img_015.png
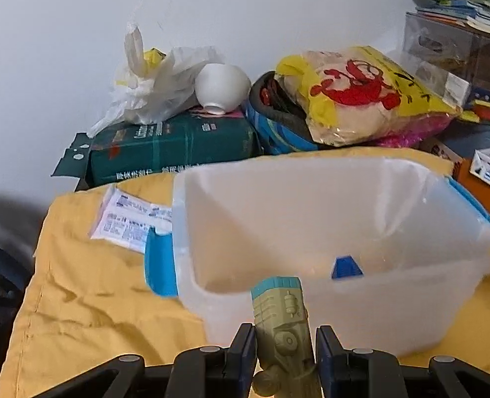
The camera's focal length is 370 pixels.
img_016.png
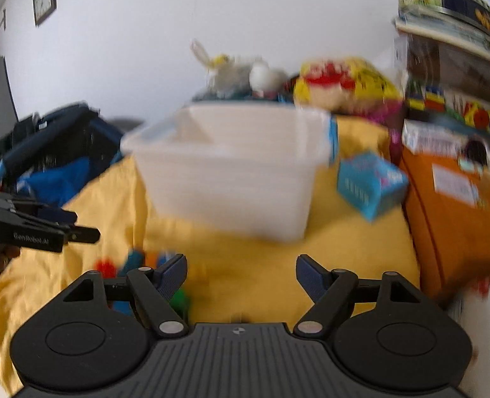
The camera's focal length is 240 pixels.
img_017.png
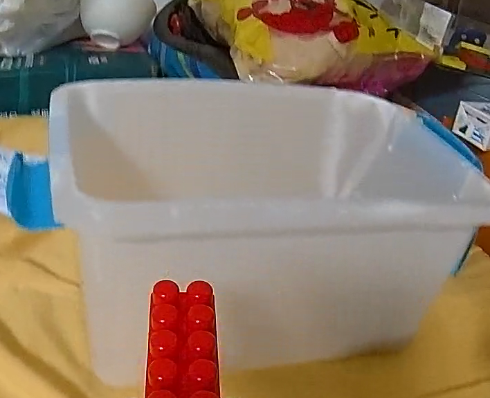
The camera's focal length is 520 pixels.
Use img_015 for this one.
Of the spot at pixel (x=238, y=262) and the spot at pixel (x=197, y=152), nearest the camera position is the spot at pixel (x=238, y=262).
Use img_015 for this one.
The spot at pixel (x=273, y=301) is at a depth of 143 mm.
